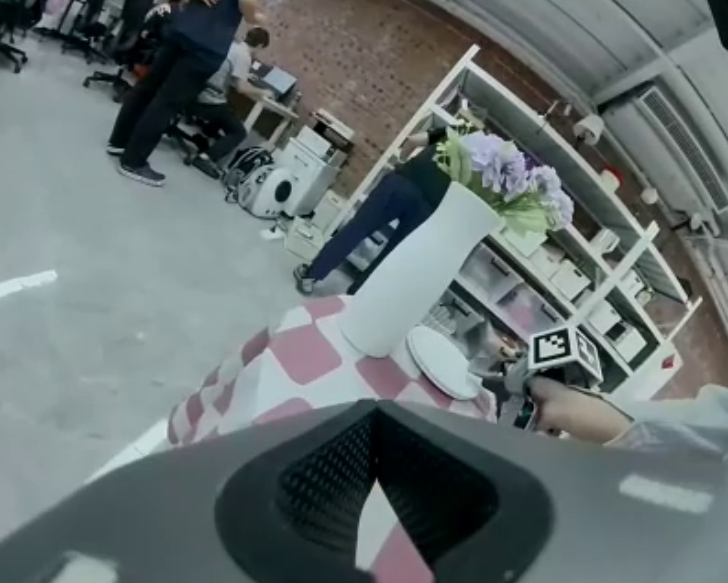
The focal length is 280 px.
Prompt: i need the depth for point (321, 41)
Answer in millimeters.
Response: It's roughly 2185 mm from the lens.

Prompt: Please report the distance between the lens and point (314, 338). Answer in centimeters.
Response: Point (314, 338) sits about 31.5 cm away.

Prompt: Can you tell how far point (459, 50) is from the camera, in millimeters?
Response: I'd estimate 1982 mm.

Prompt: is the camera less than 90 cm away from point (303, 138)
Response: no

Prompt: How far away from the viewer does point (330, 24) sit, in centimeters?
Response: The depth is 211.0 cm.

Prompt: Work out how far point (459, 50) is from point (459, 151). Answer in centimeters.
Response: Estimated: 283.2 cm.

